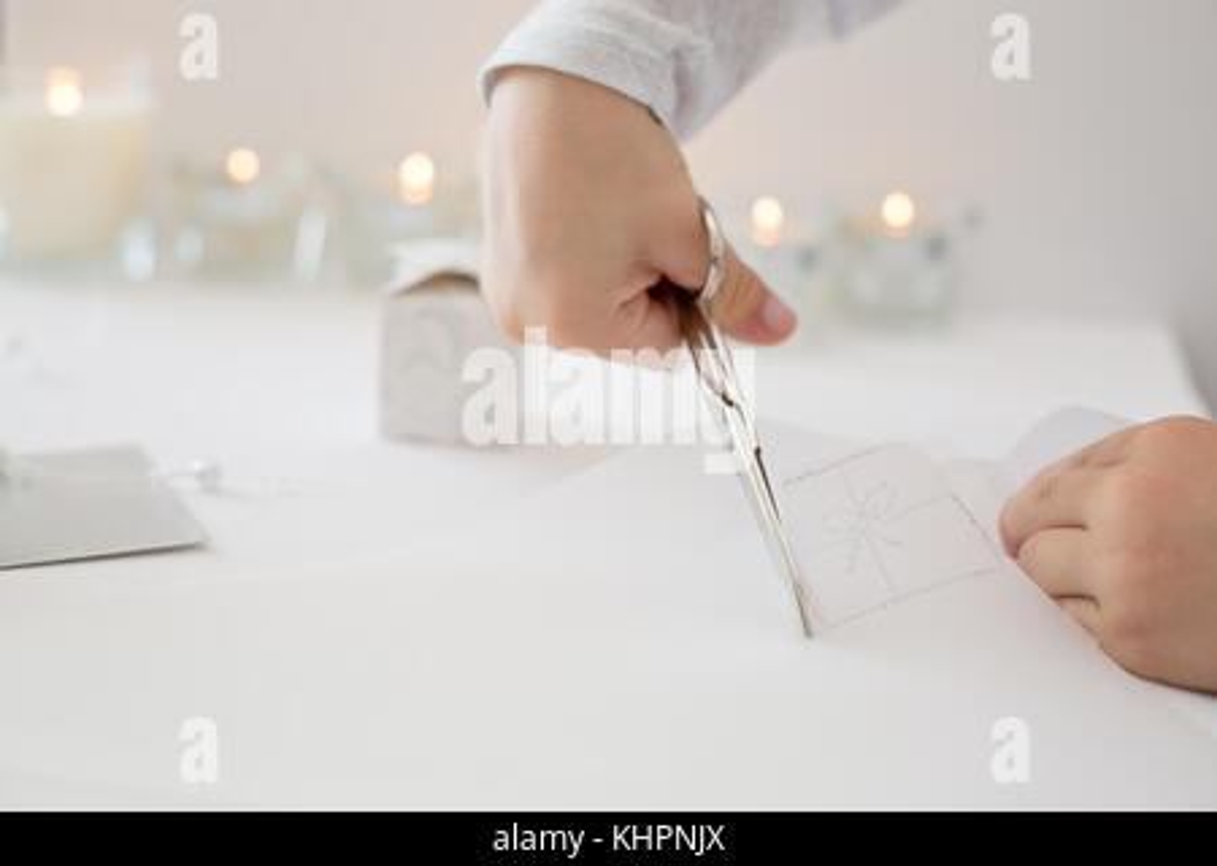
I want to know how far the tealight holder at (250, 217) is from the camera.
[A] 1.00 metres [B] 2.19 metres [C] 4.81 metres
[A]
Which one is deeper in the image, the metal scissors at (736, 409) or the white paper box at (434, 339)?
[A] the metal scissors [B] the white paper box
[B]
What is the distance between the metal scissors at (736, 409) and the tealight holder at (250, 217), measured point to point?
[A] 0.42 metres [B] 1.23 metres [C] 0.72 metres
[A]
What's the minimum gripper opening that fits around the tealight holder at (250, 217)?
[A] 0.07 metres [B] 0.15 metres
[A]
